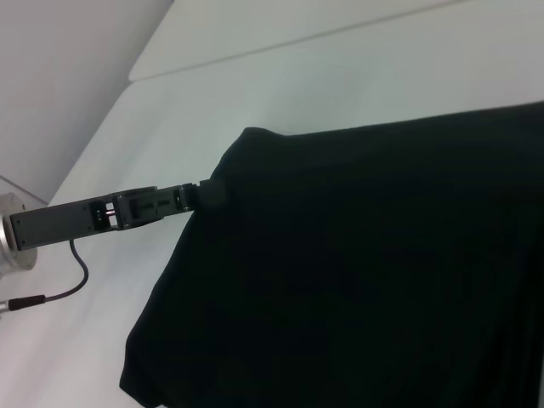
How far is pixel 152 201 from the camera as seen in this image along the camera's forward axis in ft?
1.250

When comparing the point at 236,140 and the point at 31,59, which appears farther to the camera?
the point at 31,59

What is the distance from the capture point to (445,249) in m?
0.275

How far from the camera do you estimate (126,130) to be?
2.282 feet

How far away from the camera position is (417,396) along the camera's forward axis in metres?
0.244

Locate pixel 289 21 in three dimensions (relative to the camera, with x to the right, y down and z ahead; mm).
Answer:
(13, -195, 548)

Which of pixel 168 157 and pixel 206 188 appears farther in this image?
pixel 168 157

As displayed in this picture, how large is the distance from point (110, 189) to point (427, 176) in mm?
430

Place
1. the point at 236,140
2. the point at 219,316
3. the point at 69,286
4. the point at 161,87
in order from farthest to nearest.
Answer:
the point at 161,87, the point at 69,286, the point at 236,140, the point at 219,316

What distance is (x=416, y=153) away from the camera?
1.062ft

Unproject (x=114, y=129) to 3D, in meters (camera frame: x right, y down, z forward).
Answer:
(-0.228, -0.107, 0.728)

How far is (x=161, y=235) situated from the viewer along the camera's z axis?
487 millimetres

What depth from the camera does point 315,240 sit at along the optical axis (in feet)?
1.115

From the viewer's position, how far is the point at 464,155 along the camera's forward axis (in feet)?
0.981

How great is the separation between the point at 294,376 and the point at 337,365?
0.029m

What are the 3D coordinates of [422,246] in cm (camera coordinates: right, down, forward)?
(8.0, 2.2, 28.5)

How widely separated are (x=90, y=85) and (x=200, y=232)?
505mm

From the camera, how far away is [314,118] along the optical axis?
425 mm

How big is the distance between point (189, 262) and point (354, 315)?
6.62 inches

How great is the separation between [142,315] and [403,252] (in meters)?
0.217

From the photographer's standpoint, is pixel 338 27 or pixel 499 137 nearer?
pixel 499 137

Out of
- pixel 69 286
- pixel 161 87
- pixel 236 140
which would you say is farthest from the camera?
pixel 161 87

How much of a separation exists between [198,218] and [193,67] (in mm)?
292
